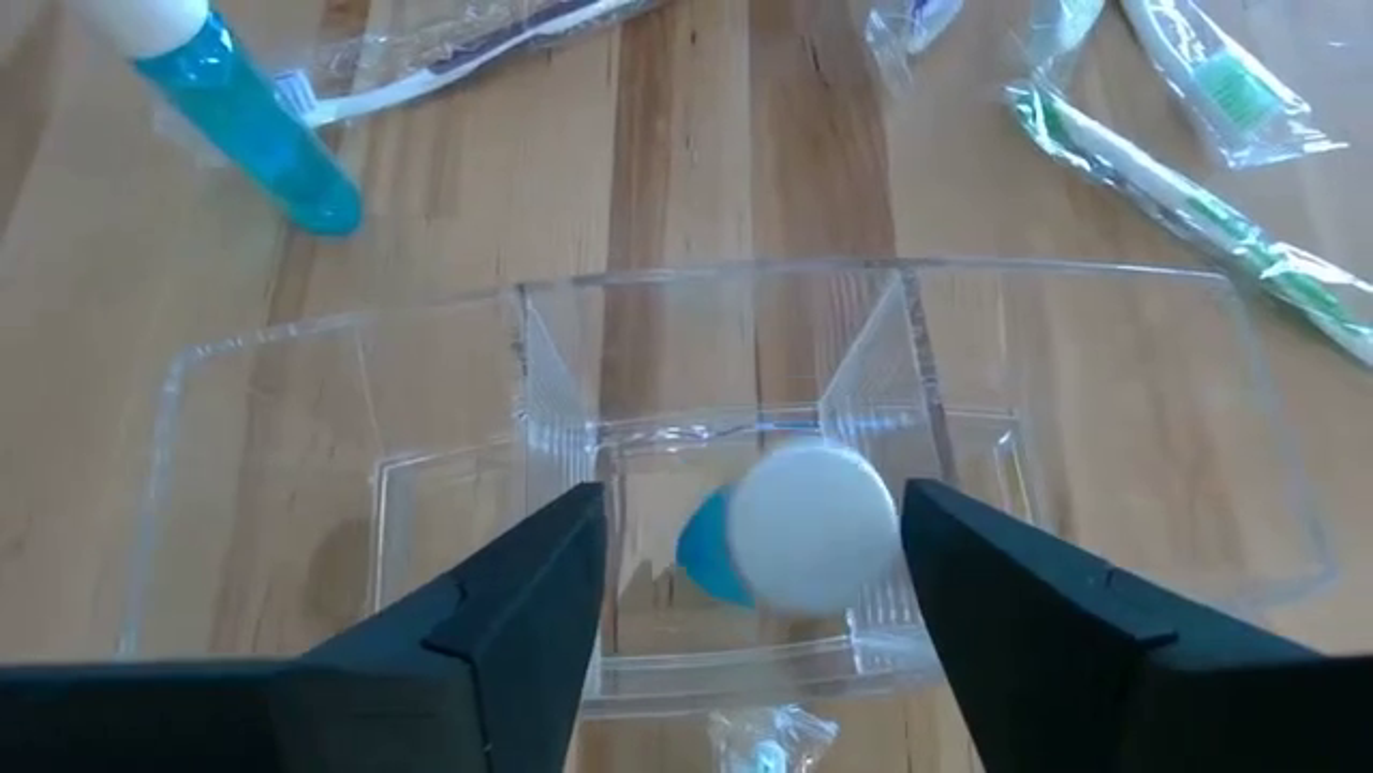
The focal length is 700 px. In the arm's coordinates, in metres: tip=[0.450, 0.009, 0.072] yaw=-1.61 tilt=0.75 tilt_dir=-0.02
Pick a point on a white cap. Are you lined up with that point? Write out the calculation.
White cap: at (812, 522)
Going straight down, the gripper lands at: (768, 503)
Gap right in the picture ≈ 0.003 m
Gap up in the picture ≈ -0.008 m
Picture right, in the arm's axes = (cos(yaw), sin(yaw)) = (cos(-1.61), sin(-1.61)) = (-0.039, -0.999)
Picture up, in the arm's axes = (-sin(yaw), cos(yaw)) = (0.999, -0.039)
Move = gap right × picture right + gap up × picture up = 0.003 × (-0.039, -0.999) + (-0.008) × (0.999, -0.039) = (-0.008, -0.003) m
Target = tip + move = (0.450, 0.009) + (-0.008, -0.003) = (0.442, 0.006) m
Distance to move = √((-0.008)² + (-0.003)²) = 0.009 m
Lined up (within 0.02 m)? 0.009 < 0.02, so yes
